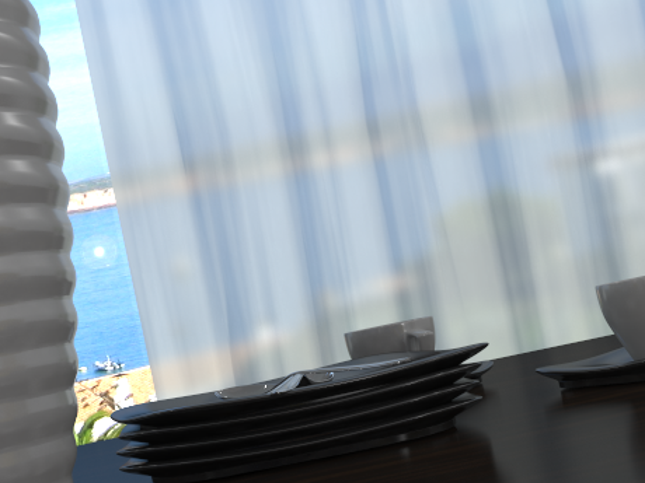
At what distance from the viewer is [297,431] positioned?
27.7 inches

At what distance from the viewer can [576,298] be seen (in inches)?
146

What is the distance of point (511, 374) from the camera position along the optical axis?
113 centimetres

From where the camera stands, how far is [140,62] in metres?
3.55

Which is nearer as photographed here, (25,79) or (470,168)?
(25,79)

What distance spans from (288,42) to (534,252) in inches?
37.4

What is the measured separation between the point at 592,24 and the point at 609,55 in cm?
11

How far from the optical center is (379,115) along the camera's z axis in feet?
12.0

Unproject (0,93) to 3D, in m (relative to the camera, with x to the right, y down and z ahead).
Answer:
(-0.11, -0.05, 0.42)

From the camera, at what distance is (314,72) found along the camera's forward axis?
12.1ft

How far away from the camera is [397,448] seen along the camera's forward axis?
2.32ft

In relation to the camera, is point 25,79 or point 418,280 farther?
point 418,280

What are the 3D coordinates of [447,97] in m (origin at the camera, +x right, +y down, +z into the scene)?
(0.36, -0.41, 3.68)

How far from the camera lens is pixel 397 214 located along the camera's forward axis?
365 cm

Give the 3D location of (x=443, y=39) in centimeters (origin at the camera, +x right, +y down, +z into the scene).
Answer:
(34, -58, 369)

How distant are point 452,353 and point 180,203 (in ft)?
9.28

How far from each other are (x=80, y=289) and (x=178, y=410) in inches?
120

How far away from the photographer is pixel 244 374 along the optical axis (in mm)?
3512

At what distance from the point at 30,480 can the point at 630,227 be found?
11.6ft

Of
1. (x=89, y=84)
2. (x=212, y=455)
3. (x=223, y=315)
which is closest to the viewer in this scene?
(x=212, y=455)

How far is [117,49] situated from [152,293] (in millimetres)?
705

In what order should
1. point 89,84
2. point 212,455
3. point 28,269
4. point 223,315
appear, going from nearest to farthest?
point 28,269 → point 212,455 → point 223,315 → point 89,84

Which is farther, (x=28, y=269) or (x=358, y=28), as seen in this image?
(x=358, y=28)
